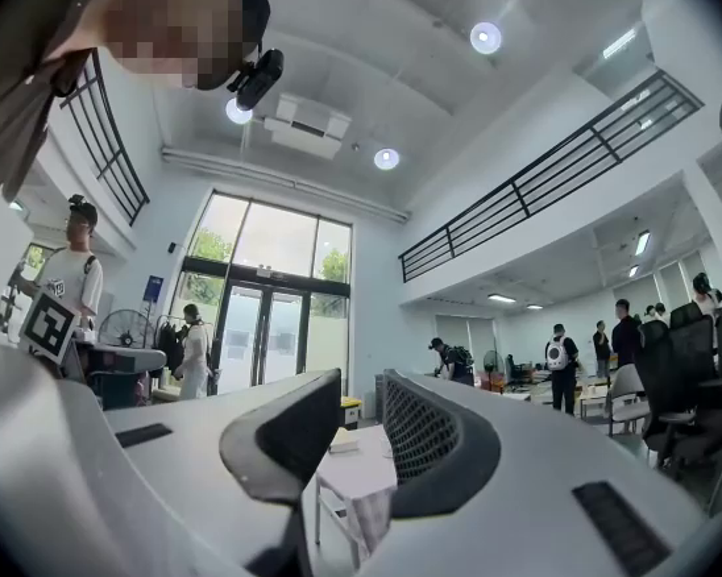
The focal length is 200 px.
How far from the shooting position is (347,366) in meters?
3.943

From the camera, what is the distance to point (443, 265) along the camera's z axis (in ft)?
11.503

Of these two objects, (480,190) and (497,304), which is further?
(497,304)

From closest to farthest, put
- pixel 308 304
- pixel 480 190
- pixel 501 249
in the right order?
pixel 501 249
pixel 480 190
pixel 308 304

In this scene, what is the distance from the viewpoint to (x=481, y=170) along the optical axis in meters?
2.968

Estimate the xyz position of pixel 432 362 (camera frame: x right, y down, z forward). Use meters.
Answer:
(1.726, 1.815, 4.549)

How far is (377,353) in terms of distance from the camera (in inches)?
158.96

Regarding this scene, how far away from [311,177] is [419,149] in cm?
272.2

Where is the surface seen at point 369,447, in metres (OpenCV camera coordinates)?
(0.041, 0.790, 0.853)

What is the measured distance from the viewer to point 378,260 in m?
4.716

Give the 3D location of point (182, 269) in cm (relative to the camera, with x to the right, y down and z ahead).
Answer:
(-331.9, -30.6, 296.7)

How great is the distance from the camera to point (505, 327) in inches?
239.37

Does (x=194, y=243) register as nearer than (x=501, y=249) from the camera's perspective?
No

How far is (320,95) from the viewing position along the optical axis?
115.97 inches

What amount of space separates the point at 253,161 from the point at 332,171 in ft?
6.420

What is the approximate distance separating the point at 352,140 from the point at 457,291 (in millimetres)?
4332

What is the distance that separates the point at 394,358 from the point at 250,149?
5.831m

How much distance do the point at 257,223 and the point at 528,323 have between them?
823.6 cm

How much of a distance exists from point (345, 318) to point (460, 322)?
137.16 inches

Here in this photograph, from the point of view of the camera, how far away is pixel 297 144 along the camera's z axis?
10.917 ft

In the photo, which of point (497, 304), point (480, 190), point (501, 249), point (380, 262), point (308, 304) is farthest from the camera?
point (497, 304)

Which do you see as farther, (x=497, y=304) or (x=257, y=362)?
(x=497, y=304)

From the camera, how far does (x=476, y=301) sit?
16.976 feet
